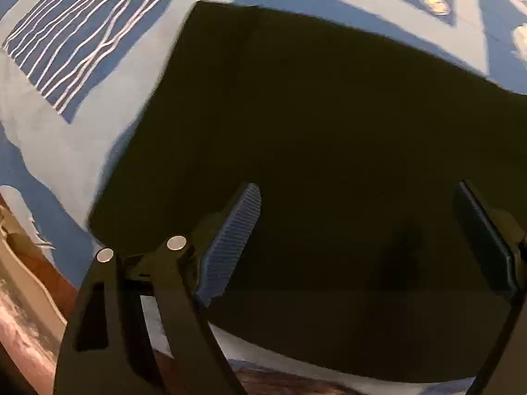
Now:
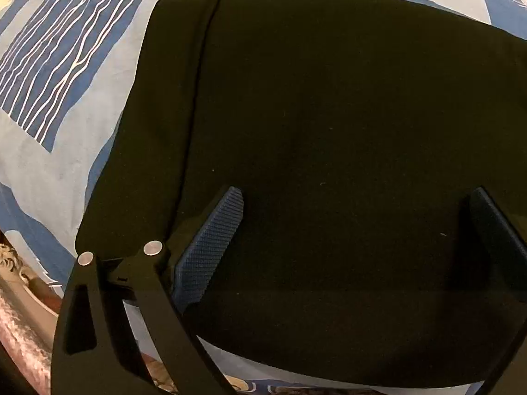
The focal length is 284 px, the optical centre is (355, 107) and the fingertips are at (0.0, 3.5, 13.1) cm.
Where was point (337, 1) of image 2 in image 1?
[351, 40]
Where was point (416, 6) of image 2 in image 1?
[420, 54]
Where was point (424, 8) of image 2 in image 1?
[427, 56]
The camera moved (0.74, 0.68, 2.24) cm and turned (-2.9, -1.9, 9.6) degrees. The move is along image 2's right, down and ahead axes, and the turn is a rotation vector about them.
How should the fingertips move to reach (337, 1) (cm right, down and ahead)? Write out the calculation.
Match in image 1: (351, 40)
Lens distortion: too large to triangulate
Depth by eye ≈ 14.8 cm
Right of the camera ≈ -1.0 cm
Down from the camera ≈ -5.9 cm
From the fingertips = (right, down, depth) - fingertips = (-1.0, -5.9, 14.8) - (0.0, 3.5, 13.1) = (-1.0, -9.4, 1.7) cm
Between the fingers? no
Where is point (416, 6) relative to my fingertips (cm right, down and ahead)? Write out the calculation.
Match in image 1: (420, 54)
Lens distortion: too large to triangulate
Depth by eye ≈ 16.2 cm
Right of the camera ≈ 3.7 cm
Down from the camera ≈ -6.2 cm
From the fingertips = (right, down, depth) - fingertips = (3.7, -6.2, 16.2) - (0.0, 3.5, 13.1) = (3.7, -9.7, 3.1) cm
Between the fingers? no
